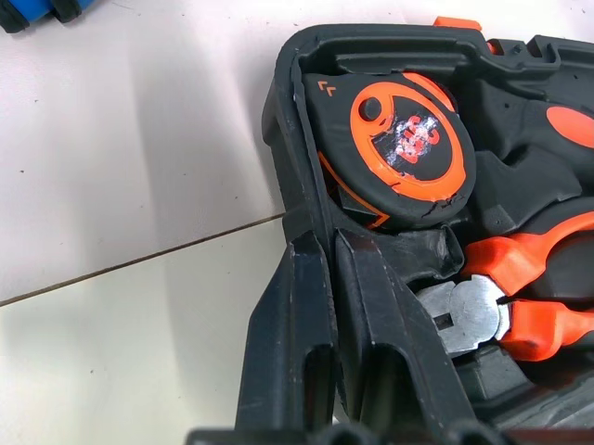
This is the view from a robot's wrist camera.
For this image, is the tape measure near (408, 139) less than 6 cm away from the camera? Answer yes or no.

No

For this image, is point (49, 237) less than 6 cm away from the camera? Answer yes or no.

No

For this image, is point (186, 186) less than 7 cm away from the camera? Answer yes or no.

No

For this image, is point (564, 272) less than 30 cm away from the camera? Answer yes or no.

Yes

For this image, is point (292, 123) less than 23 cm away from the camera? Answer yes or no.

Yes

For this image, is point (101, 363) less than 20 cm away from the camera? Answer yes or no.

Yes

